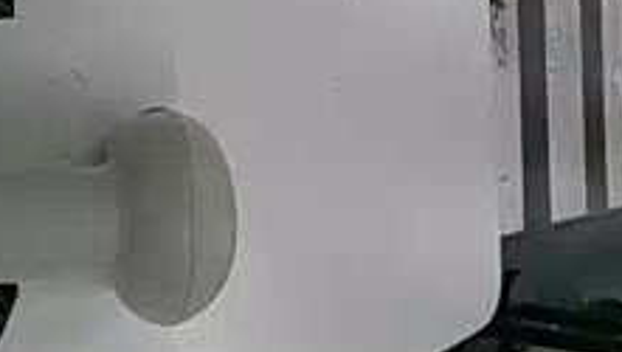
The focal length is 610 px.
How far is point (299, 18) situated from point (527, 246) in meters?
2.60

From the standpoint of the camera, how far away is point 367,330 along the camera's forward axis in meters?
0.37

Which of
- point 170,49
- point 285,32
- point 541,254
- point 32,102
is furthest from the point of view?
point 541,254

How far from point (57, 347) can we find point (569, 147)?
3.24m

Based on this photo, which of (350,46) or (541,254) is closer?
(350,46)

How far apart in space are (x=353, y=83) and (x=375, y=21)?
0.05 m

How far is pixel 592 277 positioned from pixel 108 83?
11.814ft

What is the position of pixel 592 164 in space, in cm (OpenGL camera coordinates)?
(147.1, 6.8, -346.2)

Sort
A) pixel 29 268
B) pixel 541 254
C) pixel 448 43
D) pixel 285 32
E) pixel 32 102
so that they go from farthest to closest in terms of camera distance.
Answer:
pixel 541 254 → pixel 448 43 → pixel 285 32 → pixel 32 102 → pixel 29 268

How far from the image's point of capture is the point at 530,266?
8.998ft

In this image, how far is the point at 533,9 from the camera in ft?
9.15

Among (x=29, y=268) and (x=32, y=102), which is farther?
(x=32, y=102)

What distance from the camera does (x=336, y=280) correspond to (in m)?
0.35

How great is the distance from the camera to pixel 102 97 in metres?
0.22

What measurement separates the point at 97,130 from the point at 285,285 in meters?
0.13

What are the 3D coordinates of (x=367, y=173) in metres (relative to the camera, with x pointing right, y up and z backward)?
(0.032, 0.002, -0.370)

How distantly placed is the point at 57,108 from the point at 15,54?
2.4 cm

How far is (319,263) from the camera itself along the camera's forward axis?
33.4 cm

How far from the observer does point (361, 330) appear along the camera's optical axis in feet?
1.20

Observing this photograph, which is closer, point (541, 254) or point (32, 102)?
point (32, 102)

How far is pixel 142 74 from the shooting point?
237mm

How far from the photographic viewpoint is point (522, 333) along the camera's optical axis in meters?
2.15

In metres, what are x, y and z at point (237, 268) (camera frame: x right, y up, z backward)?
(-0.035, -0.043, -0.284)
